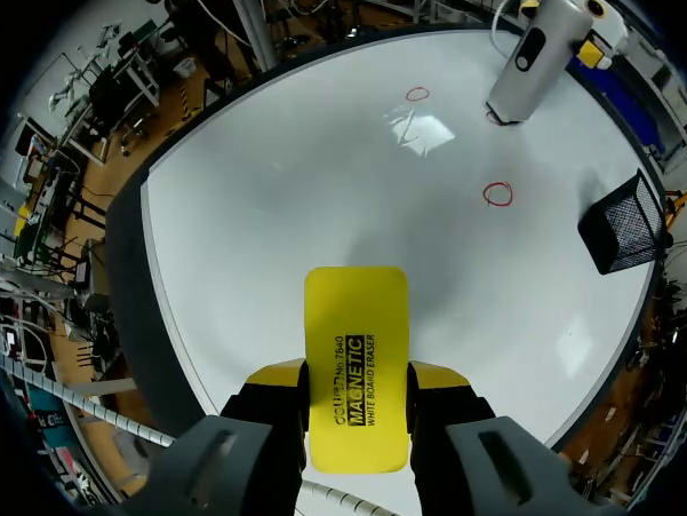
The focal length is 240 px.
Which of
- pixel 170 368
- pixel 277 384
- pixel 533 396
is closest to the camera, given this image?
pixel 277 384

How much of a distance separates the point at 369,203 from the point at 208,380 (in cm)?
22.8

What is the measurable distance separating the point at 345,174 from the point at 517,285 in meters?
0.188

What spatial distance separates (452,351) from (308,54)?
452mm

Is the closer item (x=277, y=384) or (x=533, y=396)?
(x=277, y=384)

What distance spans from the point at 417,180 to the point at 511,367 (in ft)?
0.627

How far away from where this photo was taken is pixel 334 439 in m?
0.085

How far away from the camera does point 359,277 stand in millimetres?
103

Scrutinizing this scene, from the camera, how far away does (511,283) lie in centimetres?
17.3

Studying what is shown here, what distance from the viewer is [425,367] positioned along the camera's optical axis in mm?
91

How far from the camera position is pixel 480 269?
18.0 centimetres

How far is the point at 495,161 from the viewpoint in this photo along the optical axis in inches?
7.97

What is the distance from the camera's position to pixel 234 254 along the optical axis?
21.1cm

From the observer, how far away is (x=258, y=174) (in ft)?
0.752

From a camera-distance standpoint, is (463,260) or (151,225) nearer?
(463,260)

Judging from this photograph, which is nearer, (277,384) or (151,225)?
(277,384)

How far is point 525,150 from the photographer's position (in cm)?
20.2

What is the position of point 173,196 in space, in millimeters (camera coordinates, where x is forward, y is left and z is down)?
(243, 217, -78)

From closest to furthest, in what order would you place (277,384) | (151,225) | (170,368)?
(277,384), (170,368), (151,225)

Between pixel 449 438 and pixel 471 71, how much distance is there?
0.416 m

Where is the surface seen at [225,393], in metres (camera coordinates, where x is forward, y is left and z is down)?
(0.181, 0.112, 0.125)

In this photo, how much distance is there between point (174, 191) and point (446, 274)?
322mm

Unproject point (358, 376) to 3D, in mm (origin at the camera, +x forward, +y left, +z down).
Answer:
(93, -6, 50)
